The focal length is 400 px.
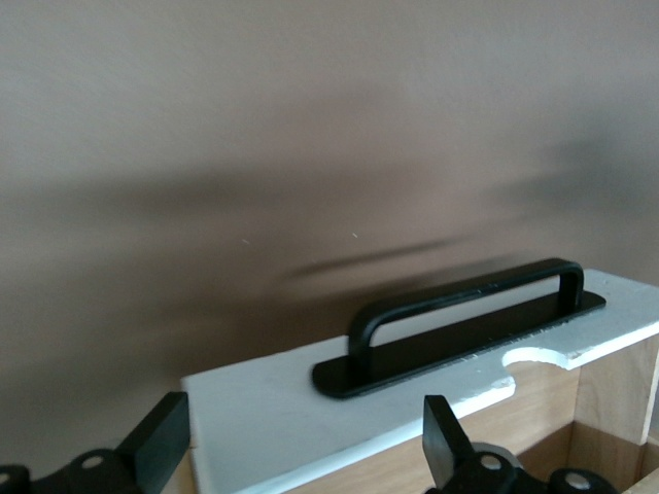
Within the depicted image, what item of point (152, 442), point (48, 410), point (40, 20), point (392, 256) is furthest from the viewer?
point (392, 256)

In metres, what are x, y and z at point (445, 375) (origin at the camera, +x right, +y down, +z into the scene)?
(0.064, 0.071, 0.227)

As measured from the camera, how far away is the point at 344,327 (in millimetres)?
377

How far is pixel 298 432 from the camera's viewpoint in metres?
0.188

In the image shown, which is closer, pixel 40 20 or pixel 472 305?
pixel 40 20

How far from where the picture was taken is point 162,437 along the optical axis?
0.127 m

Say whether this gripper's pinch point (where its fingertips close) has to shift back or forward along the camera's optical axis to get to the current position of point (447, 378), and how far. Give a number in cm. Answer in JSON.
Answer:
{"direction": "forward", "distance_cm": 6.0}

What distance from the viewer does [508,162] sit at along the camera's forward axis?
1.364ft

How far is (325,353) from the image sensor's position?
0.246m

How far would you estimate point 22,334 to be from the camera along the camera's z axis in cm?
25.7

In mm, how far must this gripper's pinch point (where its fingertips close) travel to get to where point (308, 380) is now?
61

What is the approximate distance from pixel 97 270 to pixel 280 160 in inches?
5.90

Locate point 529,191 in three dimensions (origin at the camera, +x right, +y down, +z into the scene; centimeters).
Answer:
(22.0, -6.6, 44.3)

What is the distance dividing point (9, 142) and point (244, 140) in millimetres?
138

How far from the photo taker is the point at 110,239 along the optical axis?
266 mm

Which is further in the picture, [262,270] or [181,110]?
[262,270]

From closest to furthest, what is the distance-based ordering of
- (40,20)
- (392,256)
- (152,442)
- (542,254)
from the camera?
(152,442), (40,20), (392,256), (542,254)

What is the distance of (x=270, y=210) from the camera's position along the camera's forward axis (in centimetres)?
31.3

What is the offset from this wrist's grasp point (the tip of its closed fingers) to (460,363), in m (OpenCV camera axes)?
(0.086, 0.004, 0.071)

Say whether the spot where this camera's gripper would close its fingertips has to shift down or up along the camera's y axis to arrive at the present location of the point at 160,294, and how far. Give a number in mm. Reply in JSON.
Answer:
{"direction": "up", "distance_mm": 30}

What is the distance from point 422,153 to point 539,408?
0.257 meters

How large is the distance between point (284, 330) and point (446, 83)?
263 mm

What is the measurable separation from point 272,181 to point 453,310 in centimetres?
16.5

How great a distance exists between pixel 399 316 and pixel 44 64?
0.249 metres

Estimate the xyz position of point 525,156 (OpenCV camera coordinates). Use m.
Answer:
(0.207, -0.101, 0.426)

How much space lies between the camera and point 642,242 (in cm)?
58.0

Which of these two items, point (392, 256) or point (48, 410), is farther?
point (392, 256)
